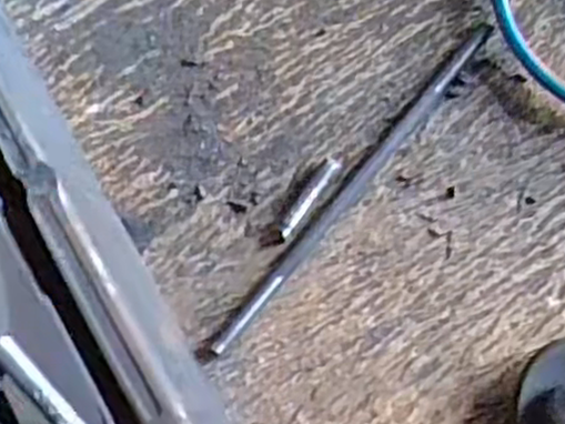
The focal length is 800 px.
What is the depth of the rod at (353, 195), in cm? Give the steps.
Endpoints: (489, 27), (212, 354)
Real size ≈ 30.4 cm
Size in the image = sqrt((489 - 212)^2 + (354 - 27)^2) = 429 px
Distance from the camera = focal length * real size / size in the image = 800 * 30.4 / 429 = 56.7 cm
